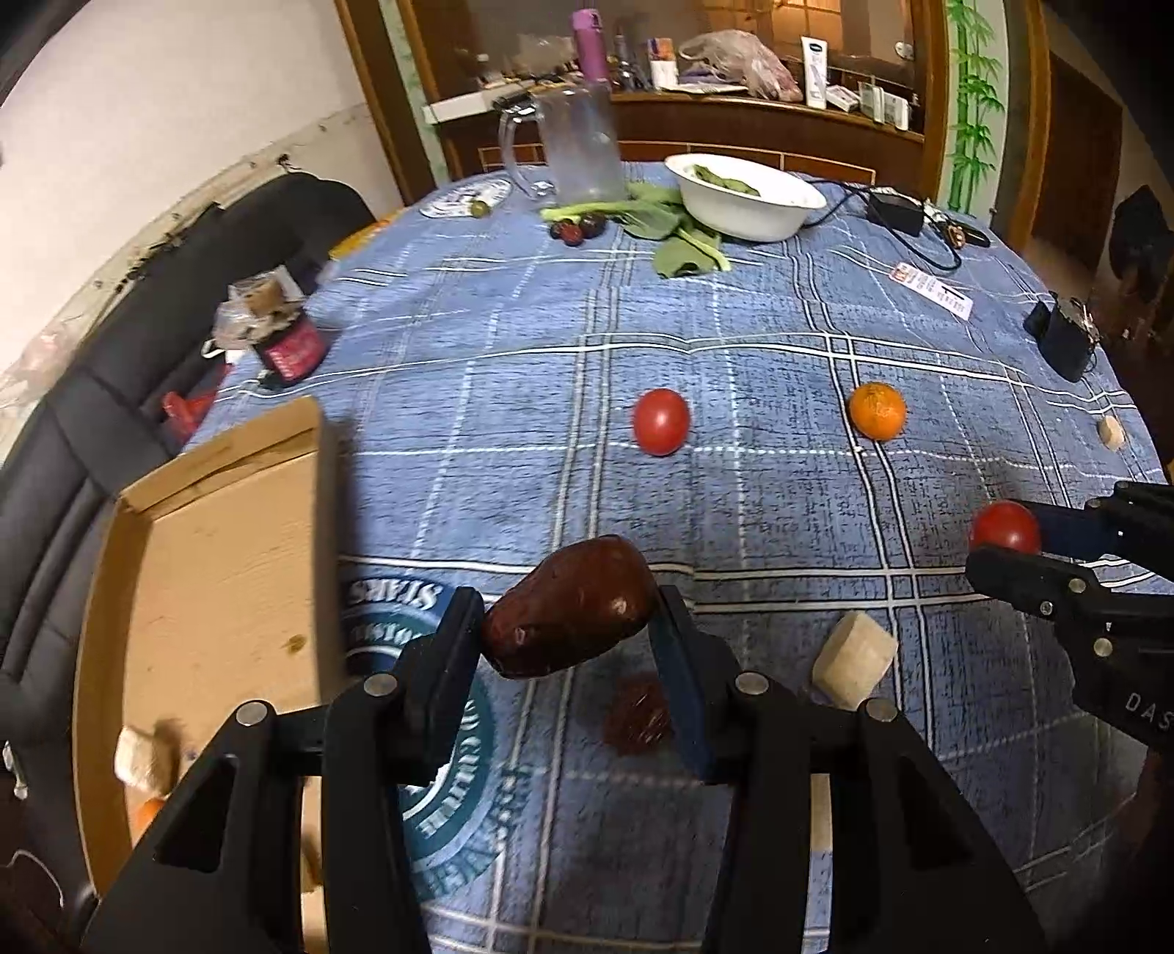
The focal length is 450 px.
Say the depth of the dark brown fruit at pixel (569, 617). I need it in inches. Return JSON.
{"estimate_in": 3.9}
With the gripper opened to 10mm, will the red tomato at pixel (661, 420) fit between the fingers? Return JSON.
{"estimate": false}
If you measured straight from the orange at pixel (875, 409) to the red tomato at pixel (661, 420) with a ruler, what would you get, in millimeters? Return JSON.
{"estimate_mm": 116}
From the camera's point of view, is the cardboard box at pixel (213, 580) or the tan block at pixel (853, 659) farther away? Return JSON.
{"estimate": "cardboard box"}
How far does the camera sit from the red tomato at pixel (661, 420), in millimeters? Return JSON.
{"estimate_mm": 209}
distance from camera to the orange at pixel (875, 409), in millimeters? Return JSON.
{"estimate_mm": 191}
